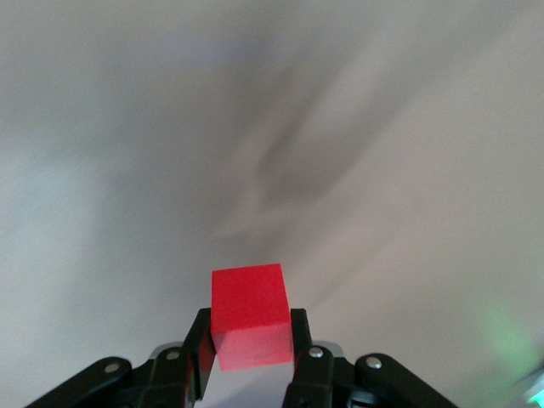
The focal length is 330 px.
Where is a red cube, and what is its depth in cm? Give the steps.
Pixel: (248, 313)
Opposite edges: (245, 267), (255, 367)
Size in pixels = √((255 - 245)² + (367 - 267)²) = 100 px
True size ≈ 4.8 cm
Distance = focal length × true size / size in pixels = 330 × 4.8 / 100 = 15.8 cm
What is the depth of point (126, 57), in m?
0.156
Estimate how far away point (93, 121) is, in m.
0.172
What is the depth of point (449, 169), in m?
0.229
